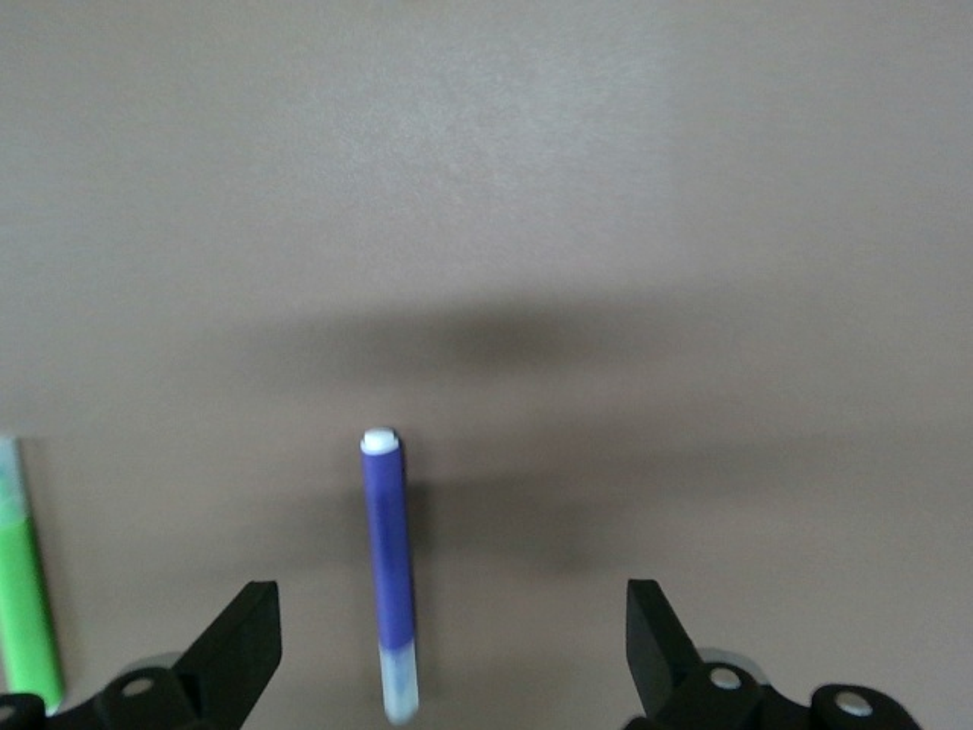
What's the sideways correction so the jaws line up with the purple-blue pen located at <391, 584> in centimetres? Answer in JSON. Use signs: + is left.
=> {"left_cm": 3.1}
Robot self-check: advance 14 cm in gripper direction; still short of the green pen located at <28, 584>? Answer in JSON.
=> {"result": false}
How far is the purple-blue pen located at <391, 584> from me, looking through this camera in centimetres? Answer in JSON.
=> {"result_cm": 24.6}
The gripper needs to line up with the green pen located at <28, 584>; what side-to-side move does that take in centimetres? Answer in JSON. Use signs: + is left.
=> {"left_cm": 18.7}
